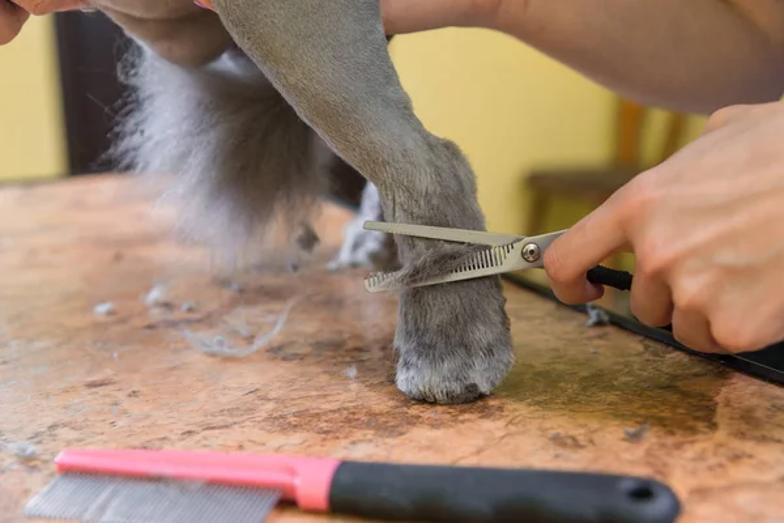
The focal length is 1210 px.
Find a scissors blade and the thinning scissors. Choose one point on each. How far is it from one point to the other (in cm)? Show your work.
Scissors blade: at (477, 263), depth ≈ 50.9 cm
Thinning scissors: at (489, 258), depth ≈ 50.8 cm
Difference across the image ≈ 0.5 cm
Depth difference = 50.9 - 50.8 = 0.1 cm
Distance = √(difference across the image² + depth difference²) = √(0.5² + 0.1²) = 0.5 cm
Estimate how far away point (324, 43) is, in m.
0.497
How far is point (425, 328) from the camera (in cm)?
51.6
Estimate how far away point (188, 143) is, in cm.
67.2
